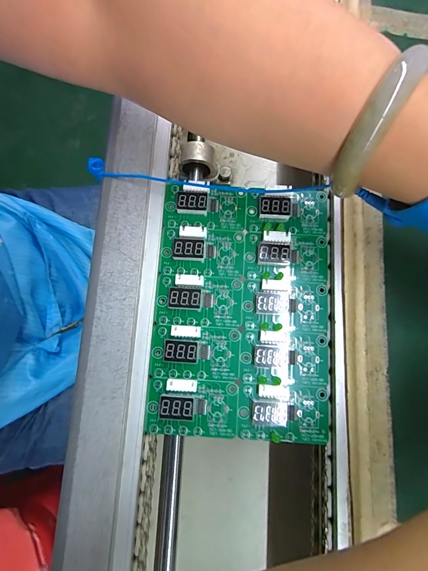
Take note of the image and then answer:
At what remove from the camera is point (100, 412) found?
199 millimetres

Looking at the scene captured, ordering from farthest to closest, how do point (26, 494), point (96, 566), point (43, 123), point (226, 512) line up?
point (43, 123) > point (26, 494) > point (226, 512) > point (96, 566)

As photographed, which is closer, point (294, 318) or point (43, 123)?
point (294, 318)

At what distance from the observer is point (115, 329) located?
20.9cm

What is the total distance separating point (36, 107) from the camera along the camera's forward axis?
43.53 inches

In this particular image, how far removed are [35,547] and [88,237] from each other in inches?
19.20

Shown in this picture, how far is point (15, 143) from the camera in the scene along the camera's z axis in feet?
3.690

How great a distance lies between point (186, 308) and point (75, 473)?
0.124 m

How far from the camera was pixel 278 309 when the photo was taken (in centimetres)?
22.3

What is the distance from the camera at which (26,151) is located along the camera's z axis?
3.725 ft

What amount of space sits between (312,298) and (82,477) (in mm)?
192

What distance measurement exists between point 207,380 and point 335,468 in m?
0.102

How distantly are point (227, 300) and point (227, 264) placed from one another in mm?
27

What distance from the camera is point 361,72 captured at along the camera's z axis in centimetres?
13.0

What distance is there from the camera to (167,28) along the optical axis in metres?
0.133

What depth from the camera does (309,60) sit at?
130 millimetres

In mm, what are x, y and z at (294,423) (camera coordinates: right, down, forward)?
(55, 94, 210)

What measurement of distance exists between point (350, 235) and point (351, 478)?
6.33 inches

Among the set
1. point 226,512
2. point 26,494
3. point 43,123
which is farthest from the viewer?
point 43,123

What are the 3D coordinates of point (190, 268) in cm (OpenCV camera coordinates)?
(-1.7, -1.2, 23.0)

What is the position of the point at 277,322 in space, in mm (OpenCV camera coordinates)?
(45, 26, 222)

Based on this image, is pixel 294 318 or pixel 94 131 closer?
pixel 294 318

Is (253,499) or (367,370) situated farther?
(253,499)
